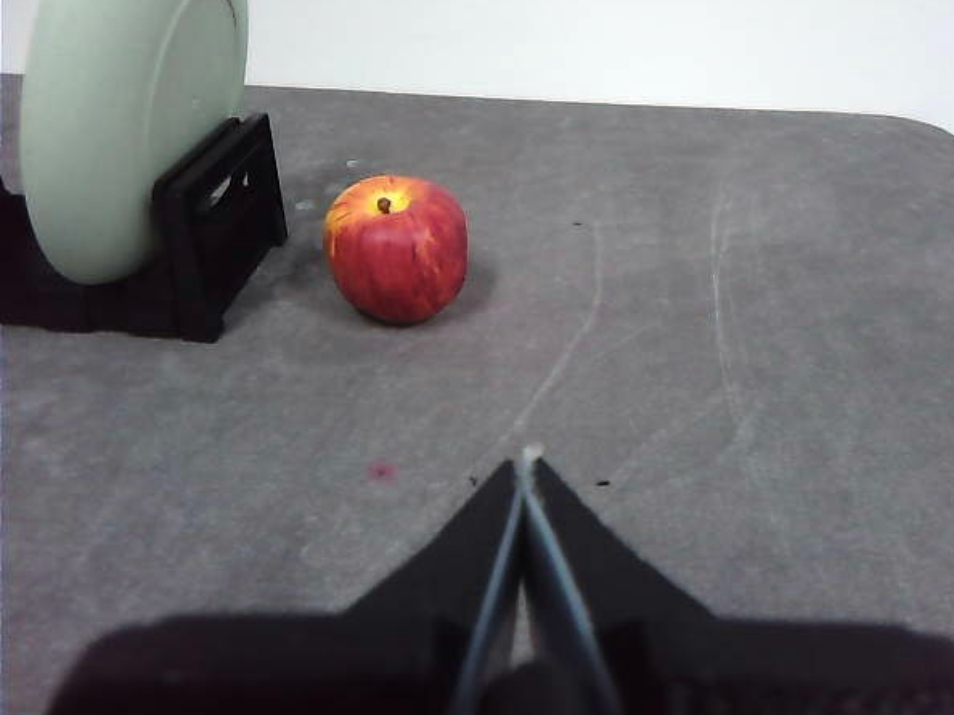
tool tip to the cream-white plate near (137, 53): 0.251 meters.
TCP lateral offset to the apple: Left by 0.062 meters.
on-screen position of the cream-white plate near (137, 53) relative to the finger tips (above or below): Above.
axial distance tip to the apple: 0.222 meters.
